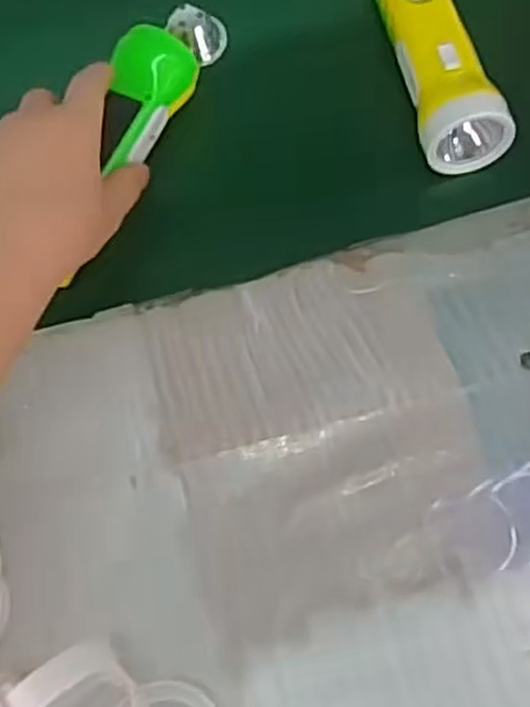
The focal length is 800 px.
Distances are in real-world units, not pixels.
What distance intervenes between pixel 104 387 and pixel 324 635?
0.170 metres

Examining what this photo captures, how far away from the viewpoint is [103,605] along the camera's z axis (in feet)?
1.308

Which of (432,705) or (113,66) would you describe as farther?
(113,66)

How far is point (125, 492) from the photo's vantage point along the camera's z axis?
1.366ft

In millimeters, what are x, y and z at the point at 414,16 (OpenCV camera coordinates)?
(88, -199, 460)

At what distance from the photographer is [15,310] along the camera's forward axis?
0.351 m

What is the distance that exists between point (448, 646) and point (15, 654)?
206 millimetres

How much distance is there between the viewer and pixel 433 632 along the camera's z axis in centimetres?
38.4

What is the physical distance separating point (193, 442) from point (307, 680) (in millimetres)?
128

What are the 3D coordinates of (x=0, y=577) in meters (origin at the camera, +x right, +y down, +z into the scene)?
(-0.128, 0.109, 0.397)

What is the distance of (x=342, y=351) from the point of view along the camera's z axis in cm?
43.2

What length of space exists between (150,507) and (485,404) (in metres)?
0.183

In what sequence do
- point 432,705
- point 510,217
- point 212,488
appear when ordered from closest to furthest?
point 432,705
point 212,488
point 510,217

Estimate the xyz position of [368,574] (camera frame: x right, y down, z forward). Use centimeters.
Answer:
(5.1, 10.8, 39.5)

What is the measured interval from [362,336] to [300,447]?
0.070m

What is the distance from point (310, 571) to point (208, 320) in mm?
143

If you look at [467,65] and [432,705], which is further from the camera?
[467,65]

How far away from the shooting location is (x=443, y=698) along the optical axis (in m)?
0.373

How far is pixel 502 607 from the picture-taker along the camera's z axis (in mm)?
386

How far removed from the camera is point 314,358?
431 mm

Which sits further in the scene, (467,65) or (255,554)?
(467,65)

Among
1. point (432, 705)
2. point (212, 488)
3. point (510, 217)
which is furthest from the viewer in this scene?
point (510, 217)

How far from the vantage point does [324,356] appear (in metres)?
0.431
